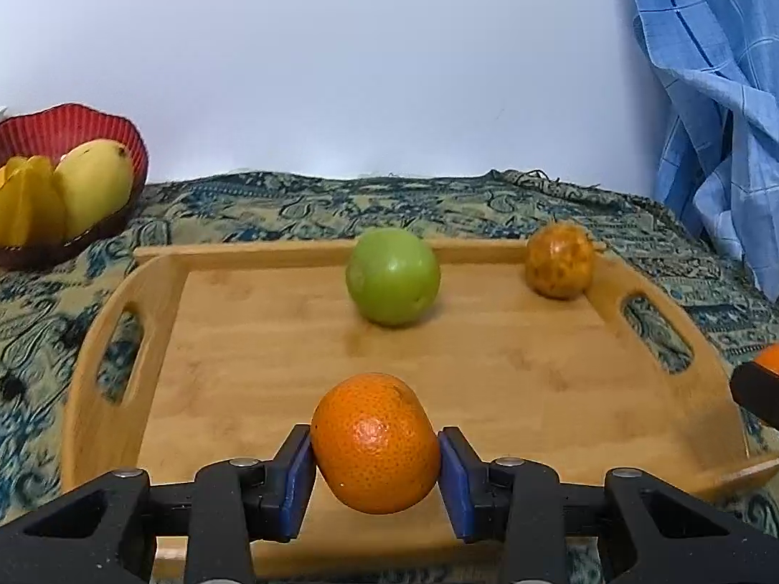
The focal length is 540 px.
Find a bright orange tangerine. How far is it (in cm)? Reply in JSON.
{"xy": [376, 442], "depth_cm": 13.1}
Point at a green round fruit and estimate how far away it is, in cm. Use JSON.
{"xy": [394, 277], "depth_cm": 31.9}
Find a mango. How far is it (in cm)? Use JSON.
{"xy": [96, 184], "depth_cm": 42.7}
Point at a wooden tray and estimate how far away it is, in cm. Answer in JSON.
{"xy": [526, 374], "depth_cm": 31.6}
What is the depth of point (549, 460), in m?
0.26
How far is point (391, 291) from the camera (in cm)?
32.0
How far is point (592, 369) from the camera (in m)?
0.32
